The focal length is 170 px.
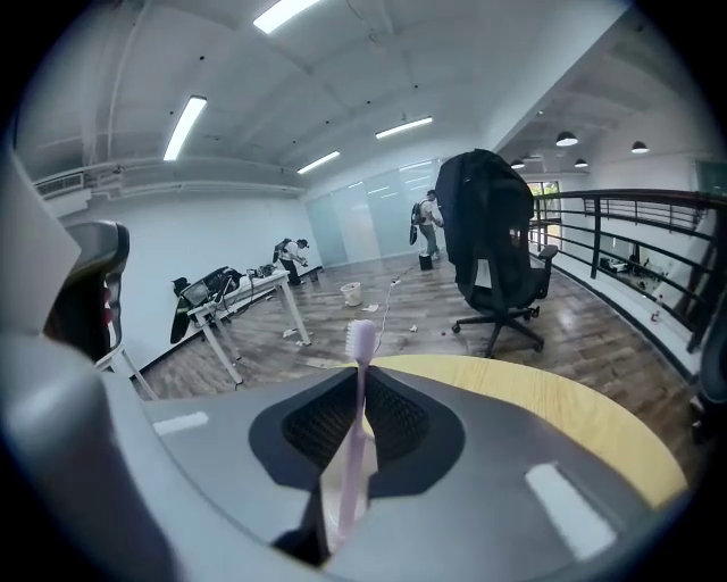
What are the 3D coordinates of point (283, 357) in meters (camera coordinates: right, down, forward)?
(-0.769, 0.680, 1.492)

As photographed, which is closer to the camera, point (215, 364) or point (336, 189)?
point (215, 364)

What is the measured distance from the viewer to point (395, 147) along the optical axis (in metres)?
3.656

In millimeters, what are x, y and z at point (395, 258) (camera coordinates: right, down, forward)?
(839, -732, 4375)

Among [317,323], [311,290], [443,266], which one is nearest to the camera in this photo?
[317,323]

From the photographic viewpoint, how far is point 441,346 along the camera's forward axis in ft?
3.813

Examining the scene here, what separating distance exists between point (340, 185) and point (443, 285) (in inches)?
167.62

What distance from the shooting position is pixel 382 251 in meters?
4.925

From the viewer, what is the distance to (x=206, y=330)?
1.030 meters

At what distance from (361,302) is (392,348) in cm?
102.4

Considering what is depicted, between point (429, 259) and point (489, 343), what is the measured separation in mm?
2077

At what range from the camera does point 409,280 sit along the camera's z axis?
8.606 feet

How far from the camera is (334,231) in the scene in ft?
17.296

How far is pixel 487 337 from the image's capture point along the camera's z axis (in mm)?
1080

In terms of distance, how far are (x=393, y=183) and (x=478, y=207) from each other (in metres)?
4.203

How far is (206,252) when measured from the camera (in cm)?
286.4

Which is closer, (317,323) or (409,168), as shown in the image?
(317,323)

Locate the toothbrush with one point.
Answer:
(360, 385)
